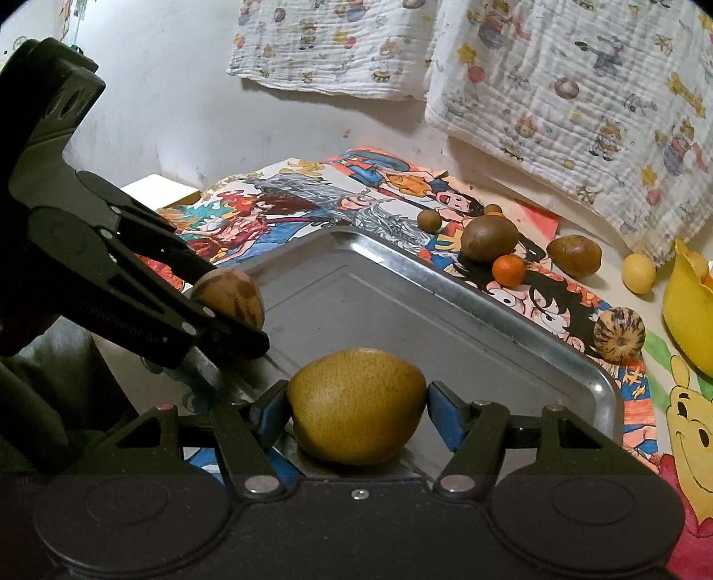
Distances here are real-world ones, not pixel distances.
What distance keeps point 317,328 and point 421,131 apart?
43.0cm

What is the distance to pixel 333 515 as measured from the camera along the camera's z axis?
0.156 feet

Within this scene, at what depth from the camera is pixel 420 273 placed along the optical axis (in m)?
0.286

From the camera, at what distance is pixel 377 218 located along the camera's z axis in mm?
370

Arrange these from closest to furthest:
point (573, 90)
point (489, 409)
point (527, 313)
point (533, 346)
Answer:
point (489, 409), point (533, 346), point (527, 313), point (573, 90)

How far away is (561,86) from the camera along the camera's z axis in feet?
1.040

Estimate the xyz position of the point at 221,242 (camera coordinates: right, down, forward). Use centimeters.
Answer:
(-13.6, -6.4, 29.9)

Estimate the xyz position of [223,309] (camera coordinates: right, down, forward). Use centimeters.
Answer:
(-7.2, 0.1, 16.5)

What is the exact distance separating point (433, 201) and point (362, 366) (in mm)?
378

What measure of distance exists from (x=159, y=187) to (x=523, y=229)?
3.659 feet

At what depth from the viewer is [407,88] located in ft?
1.454

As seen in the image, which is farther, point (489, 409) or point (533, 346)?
point (533, 346)

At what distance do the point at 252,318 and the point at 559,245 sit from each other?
0.358m

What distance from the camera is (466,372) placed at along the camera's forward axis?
217 millimetres

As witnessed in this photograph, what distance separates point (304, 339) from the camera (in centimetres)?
21.9

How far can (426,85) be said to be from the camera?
0.439 meters

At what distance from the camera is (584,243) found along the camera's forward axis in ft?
1.072

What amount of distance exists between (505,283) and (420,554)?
0.302 metres

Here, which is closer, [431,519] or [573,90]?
[431,519]

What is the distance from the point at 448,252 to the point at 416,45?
0.352m

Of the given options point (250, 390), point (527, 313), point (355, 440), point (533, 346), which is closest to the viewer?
point (355, 440)

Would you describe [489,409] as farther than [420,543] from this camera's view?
Yes

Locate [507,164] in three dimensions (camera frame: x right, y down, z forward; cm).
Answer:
(21.7, -21.3, 42.8)
